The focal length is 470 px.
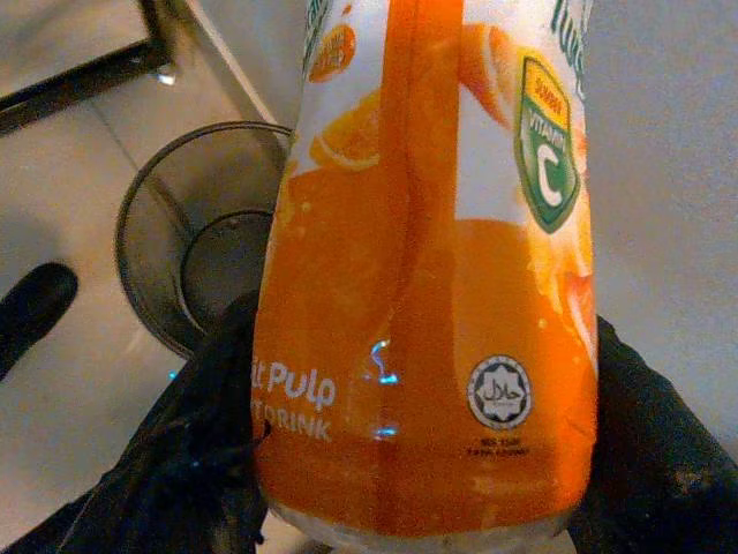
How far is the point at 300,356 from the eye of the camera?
0.06 metres

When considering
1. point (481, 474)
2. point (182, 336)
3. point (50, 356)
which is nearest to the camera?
point (481, 474)

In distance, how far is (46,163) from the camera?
2.067 feet

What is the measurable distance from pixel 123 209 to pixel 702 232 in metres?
0.46

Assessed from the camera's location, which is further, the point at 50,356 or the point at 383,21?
the point at 50,356

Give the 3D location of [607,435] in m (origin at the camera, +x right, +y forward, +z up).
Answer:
(0.033, 0.064, -0.022)

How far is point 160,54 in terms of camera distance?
67.5cm

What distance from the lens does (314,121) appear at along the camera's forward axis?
6.8 centimetres

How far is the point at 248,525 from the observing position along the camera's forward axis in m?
0.06

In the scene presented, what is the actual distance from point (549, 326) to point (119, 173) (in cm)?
71.0

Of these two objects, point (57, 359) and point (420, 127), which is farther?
point (57, 359)

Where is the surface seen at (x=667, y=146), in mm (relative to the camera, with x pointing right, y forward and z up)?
(128, 200, 56)

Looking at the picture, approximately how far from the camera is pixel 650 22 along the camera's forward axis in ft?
0.58

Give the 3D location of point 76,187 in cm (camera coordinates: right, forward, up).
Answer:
(-40.3, 63.4, 11.9)

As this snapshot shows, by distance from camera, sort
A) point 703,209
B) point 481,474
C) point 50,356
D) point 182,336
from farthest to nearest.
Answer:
point 50,356, point 182,336, point 703,209, point 481,474

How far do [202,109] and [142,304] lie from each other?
358 mm

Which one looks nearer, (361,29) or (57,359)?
(361,29)

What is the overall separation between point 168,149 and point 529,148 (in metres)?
0.47

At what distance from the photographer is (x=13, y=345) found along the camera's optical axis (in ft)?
1.97

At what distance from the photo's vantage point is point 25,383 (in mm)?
627

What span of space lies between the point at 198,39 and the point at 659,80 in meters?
0.65

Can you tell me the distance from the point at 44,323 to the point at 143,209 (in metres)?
0.27

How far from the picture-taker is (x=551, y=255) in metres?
0.06
